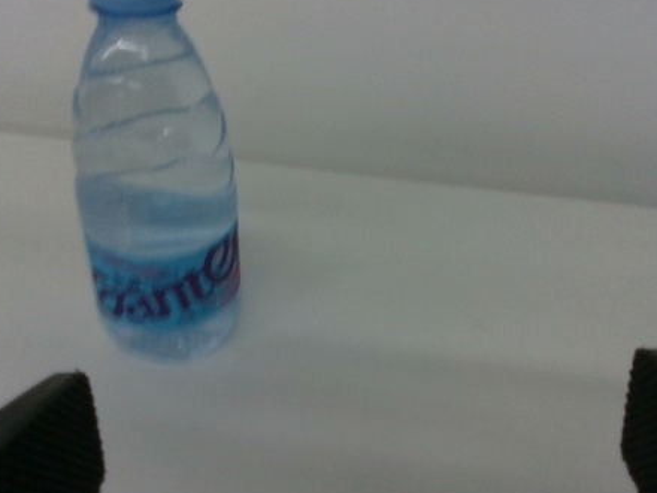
What's the range from the camera to pixel (87, 462)? [millimeters]
Answer: I'd say 118 mm.
What's the range from the camera to pixel (163, 274)? [millimeters]
Answer: I'd say 273 mm.
What's the range from the camera to pixel (545, 483)? [millimeters]
Answer: I'd say 274 mm.
What's the range from the camera to pixel (66, 160)? [millimeters]
Answer: I'd say 473 mm.
